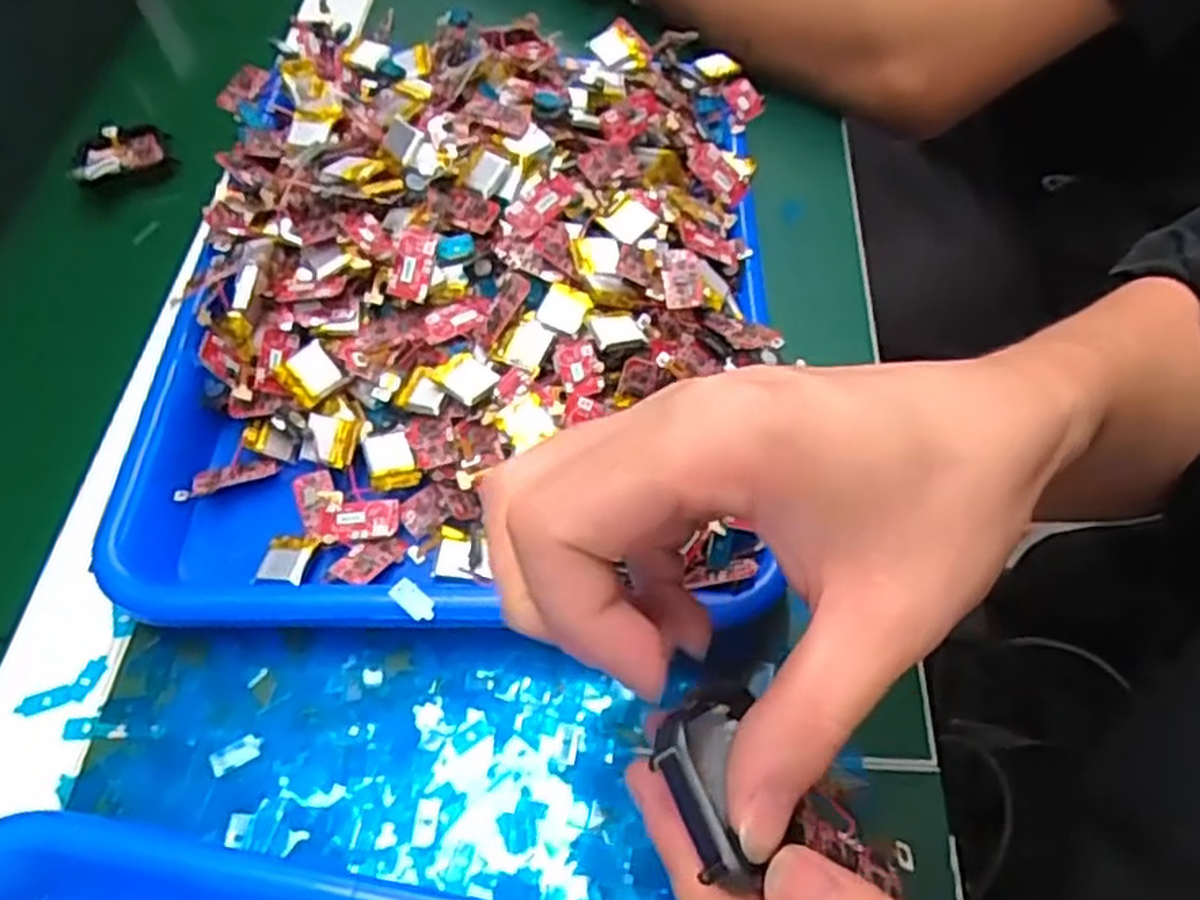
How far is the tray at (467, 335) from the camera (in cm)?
35.7
